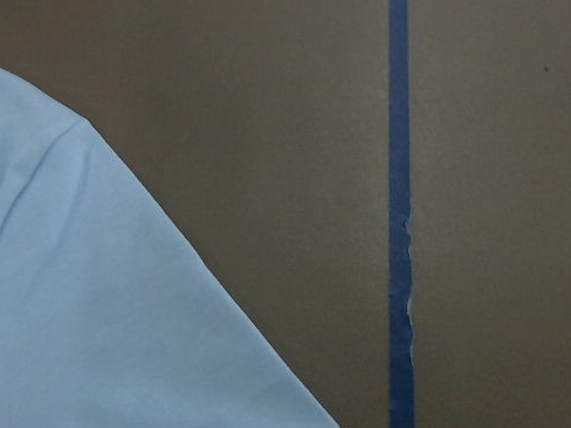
Prompt: Estimate depth: the surface at (253, 95).
Response: About 28.8 cm.

Prompt: What's the range from the camera to the surface at (349, 118)?
Response: About 28.0 cm.

Prompt: How far does the camera sit from the surface at (118, 257)?
Response: About 25.6 cm.

Prompt: Find the distance between the surface at (394, 74) and the camera.
Response: About 28.9 cm.

Prompt: Let me know the depth of the surface at (336, 161).
Response: About 27.0 cm.

Prompt: At what distance from the camera does the surface at (362, 136) appear?
Response: About 27.5 cm.

Prompt: Let me know whether the surface at (554, 161) is farther from the camera than 50 cm. Answer yes or no.
Response: No.

